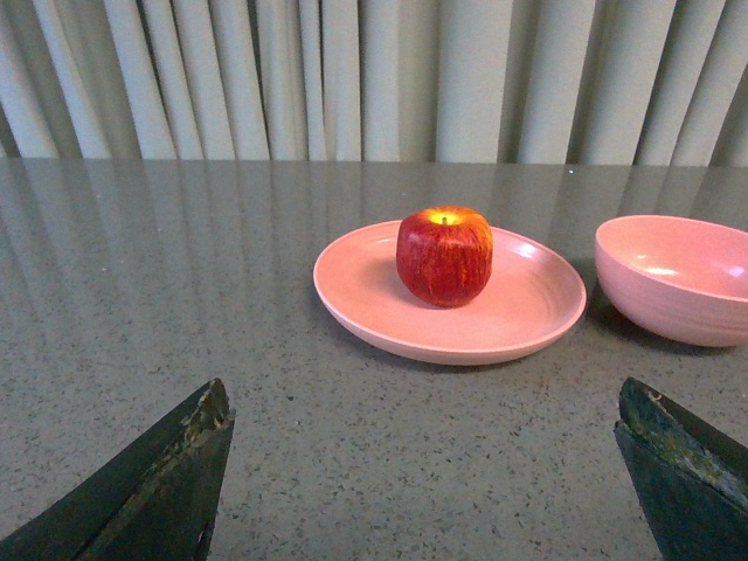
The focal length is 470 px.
Ignoring left-right and up-down, how far ahead of the fingers along the gripper's pointing direction is the apple? 204mm
Which way to the plate located at (531, 303) from the tool tip, left or right? Right
Follow the gripper's pointing line: does it get within 50mm of the apple? No
